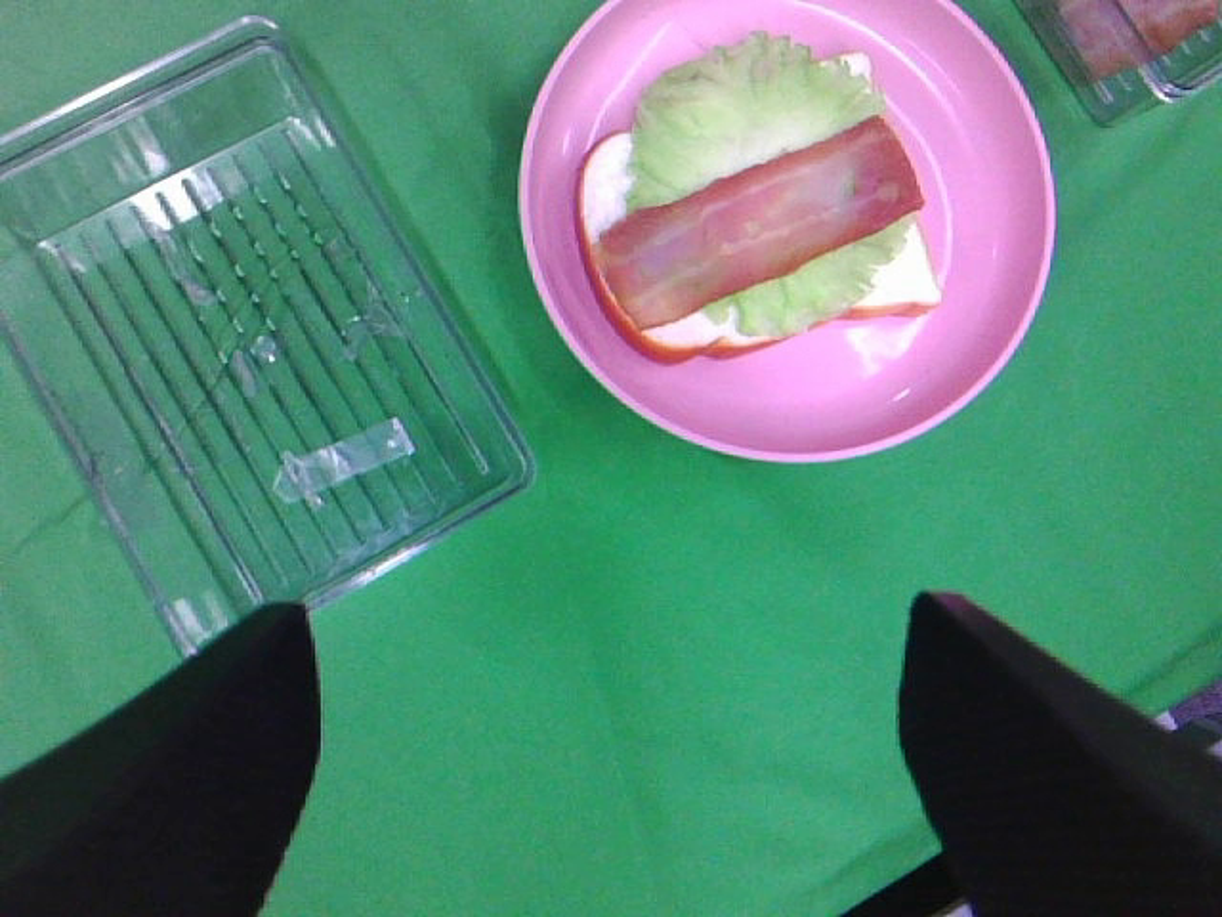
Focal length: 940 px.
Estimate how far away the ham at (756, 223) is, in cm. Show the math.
True span ≈ 12.7 cm
Edge pixels: (607, 285), (907, 161)
Apparent span = √((907 - 607)² + (285 - 161)²) = 325 px
Distance = focal length × true span / apparent span = 940 × 12.7 / 325 = 36.7 cm
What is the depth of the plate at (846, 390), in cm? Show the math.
True span ≈ 20.9 cm
Edge pixels: (522, 231), (1053, 231)
Apparent span = 1053 - 522 = 531 px
Distance = focal length × true span / apparent span = 940 × 20.9 / 531 = 37.0 cm
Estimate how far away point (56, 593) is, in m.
0.359
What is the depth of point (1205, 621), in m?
0.395
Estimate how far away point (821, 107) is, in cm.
37.3
